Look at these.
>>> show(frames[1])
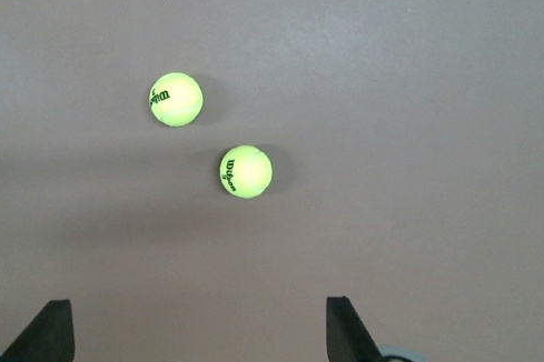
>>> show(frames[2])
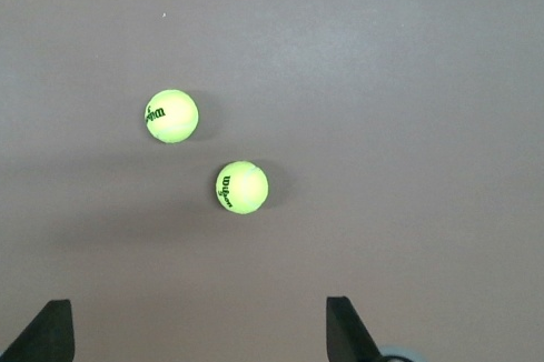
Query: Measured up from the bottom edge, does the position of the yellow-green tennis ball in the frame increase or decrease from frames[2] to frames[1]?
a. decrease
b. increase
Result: a.
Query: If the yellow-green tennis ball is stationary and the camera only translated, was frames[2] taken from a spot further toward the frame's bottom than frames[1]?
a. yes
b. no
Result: a.
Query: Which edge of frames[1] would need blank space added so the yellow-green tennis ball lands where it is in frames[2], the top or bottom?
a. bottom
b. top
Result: a.
